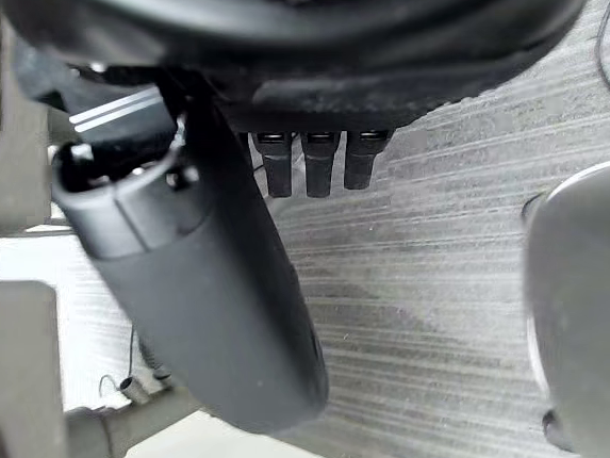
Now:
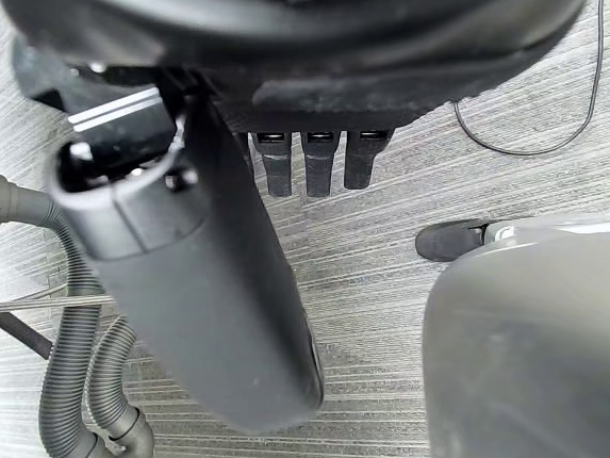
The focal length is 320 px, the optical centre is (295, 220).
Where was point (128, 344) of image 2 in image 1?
hidden
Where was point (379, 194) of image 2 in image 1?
[483, 154]
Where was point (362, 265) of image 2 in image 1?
[450, 231]
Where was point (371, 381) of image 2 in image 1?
[443, 352]
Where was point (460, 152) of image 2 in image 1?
[596, 110]
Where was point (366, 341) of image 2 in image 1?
[444, 311]
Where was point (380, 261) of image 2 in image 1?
[473, 228]
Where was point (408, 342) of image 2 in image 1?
[493, 318]
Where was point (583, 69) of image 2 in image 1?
out of view
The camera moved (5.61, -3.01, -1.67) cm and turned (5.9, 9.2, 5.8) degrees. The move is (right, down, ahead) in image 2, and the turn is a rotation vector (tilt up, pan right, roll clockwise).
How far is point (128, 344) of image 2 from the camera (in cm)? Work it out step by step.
Match in image 1: hidden, so can't triangulate
Depth ~ 47.4 cm
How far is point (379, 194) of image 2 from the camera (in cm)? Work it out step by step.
Match in image 1: (483, 154)
Lens distortion: small
Corrected for the turn = (483, 154) rotated by (-5.9, -9.2, -5.8) degrees = (412, 177)
Shift in x = 412 - 379 = 33 px
Pixels from centre = 412 - 295 = 117 px
Depth = (focal length * move right - pixels from centre * move ahead) / shift = (320 * 5.61 - 117 * (-1.67)) / 33 = (1795.2 - (-195.39)) / 33 = 1990.59 / 33 = 60.3 cm
